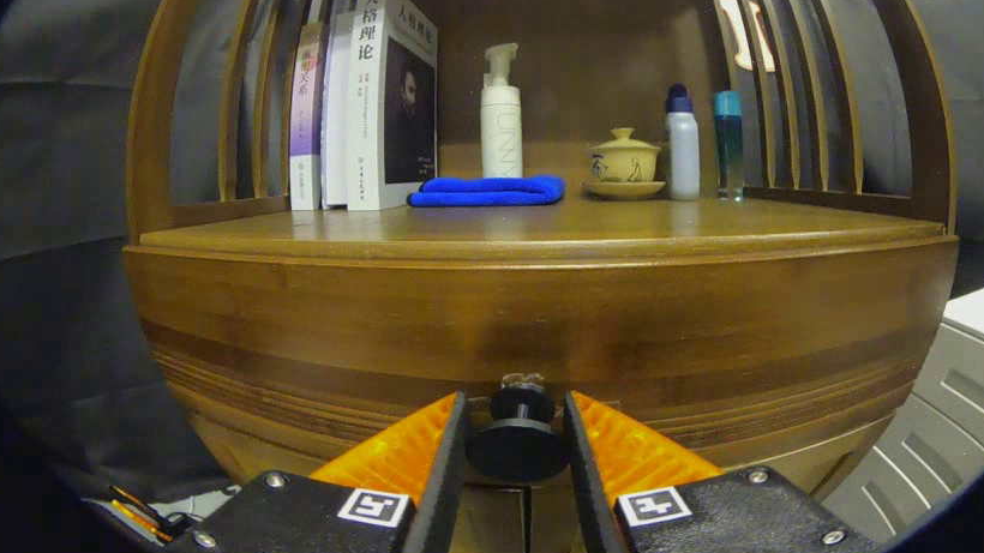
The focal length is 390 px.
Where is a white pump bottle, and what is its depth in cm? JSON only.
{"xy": [499, 97], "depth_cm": 38.8}
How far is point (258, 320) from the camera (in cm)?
16.6
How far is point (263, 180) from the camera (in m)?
0.325
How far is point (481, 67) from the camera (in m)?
0.484
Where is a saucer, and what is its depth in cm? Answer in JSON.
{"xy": [617, 190], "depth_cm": 38.2}
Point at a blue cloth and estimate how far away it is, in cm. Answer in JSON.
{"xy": [447, 190], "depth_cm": 36.3}
